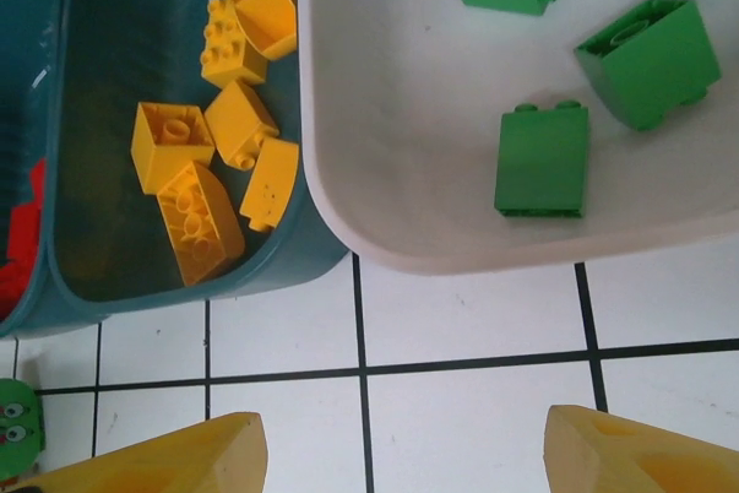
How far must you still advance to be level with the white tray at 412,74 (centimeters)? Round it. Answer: 17 cm.
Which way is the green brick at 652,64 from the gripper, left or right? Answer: Right.
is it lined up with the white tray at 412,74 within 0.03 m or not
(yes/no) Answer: No.
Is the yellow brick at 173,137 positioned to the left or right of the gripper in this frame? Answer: Left.
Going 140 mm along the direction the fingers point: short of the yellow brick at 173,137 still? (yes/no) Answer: Yes.
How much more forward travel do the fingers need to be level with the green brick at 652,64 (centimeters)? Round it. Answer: 11 cm.
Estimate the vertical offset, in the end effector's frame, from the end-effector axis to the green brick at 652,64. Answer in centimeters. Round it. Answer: 6 cm up.
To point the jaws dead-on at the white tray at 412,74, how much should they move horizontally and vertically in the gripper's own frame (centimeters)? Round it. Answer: 1 cm right, 5 cm up.
